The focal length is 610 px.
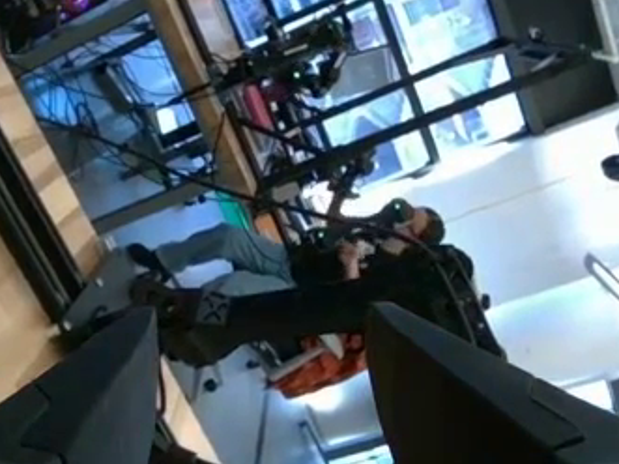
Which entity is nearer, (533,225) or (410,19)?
(410,19)

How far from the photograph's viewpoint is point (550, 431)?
0.219 ft

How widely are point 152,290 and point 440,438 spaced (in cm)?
59.4

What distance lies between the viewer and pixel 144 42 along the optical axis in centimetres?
287.1

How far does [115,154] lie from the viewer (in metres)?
2.761

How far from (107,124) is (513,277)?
3668mm

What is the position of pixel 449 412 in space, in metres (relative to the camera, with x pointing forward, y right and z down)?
(0.080, 0.017, 0.023)

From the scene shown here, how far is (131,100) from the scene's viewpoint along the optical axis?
9.409ft

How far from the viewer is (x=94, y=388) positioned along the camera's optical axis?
0.228ft

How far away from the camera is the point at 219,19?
7.798ft

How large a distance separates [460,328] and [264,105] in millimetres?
1879

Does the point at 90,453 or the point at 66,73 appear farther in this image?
the point at 66,73

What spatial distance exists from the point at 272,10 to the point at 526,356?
3366 millimetres

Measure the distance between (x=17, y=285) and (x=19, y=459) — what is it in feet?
1.947

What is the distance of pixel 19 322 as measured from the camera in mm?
563

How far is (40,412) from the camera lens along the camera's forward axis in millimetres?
62

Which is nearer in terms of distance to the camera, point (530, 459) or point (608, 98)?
point (530, 459)

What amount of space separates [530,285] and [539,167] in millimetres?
942

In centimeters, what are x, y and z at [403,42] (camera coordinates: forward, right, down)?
(479.1, 68.8, -145.1)

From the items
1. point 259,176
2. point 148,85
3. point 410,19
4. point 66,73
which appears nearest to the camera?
point 259,176

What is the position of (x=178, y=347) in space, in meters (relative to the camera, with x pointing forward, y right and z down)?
(0.621, -0.138, 0.120)

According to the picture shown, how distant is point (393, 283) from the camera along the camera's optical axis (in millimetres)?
552

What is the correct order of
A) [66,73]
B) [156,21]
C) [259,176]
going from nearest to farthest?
1. [156,21]
2. [259,176]
3. [66,73]
